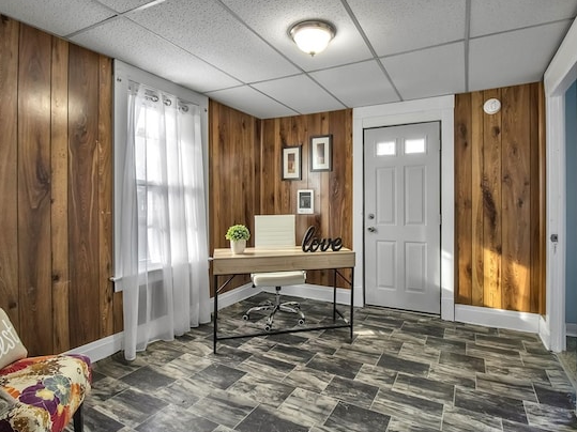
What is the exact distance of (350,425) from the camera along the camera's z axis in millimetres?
1816

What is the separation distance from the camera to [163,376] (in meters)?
2.41

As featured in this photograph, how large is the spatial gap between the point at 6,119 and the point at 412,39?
2783 mm

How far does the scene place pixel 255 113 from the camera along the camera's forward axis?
4319 mm

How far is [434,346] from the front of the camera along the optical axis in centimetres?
279

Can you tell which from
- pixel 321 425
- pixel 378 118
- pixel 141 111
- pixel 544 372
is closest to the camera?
pixel 321 425

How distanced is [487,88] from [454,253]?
1.76m

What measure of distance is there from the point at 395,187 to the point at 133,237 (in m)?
2.82

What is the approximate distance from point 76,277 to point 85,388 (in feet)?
3.45

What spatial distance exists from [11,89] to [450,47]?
3.07 metres

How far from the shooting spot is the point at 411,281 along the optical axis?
368cm

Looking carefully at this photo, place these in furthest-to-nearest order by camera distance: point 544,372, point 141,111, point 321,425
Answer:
point 141,111
point 544,372
point 321,425

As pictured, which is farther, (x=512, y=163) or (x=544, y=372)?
(x=512, y=163)

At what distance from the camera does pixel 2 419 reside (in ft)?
4.29

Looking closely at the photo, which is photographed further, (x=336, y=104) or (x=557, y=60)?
(x=336, y=104)

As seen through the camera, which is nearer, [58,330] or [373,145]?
[58,330]

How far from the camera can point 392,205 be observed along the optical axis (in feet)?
12.4

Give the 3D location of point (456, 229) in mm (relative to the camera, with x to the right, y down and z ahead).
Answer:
(1844, 147, 3420)

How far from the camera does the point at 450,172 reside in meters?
3.42

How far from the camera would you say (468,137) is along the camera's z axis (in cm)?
334

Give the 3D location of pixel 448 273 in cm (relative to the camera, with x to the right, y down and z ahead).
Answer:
(176, 63, 345)

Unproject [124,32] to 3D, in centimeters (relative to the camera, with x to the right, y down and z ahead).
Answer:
(-113, -128, 227)

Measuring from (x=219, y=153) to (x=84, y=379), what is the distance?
107 inches
